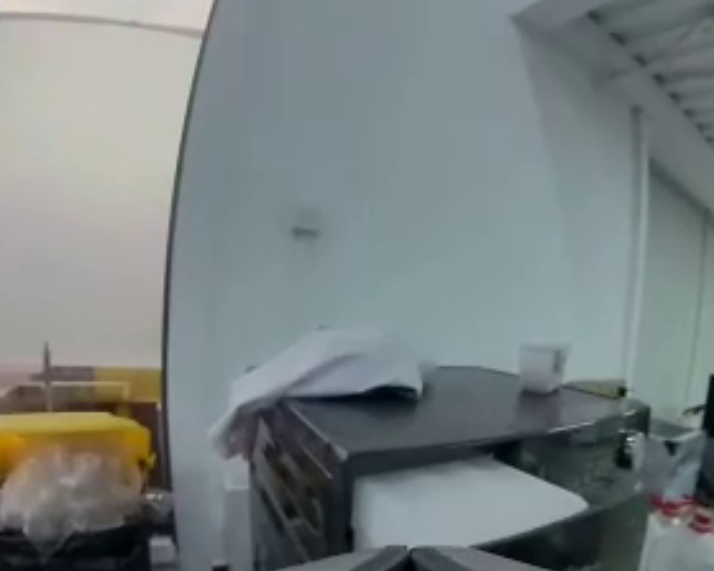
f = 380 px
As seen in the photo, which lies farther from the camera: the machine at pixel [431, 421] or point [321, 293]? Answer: Point [321, 293]
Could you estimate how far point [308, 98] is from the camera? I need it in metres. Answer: 1.199 m
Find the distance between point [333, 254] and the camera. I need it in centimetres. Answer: 122.8 cm
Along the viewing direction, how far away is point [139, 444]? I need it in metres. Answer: 0.771 m
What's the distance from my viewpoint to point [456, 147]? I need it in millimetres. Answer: 1425 mm
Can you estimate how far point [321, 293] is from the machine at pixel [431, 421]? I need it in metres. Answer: 0.824 m
